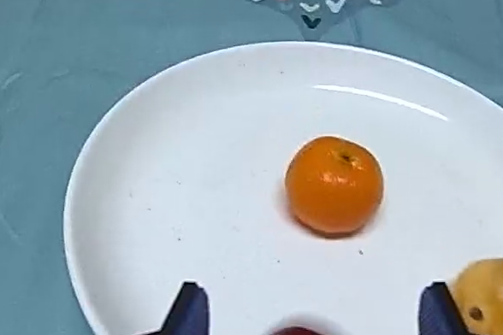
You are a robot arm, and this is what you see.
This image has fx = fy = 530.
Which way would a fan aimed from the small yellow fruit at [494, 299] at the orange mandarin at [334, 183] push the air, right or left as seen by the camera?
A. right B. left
B
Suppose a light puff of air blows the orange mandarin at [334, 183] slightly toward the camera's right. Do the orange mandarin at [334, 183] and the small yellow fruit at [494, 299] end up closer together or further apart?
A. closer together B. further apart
A
